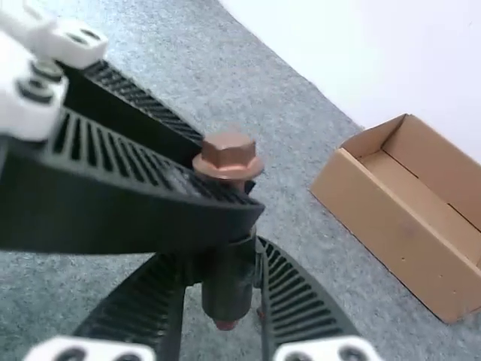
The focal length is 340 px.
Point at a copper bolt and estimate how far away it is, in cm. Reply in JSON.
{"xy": [228, 158], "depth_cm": 10.0}
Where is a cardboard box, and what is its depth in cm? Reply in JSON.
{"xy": [398, 184], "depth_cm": 45.6}
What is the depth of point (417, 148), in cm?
46.9
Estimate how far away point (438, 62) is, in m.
0.439
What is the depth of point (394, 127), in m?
0.464
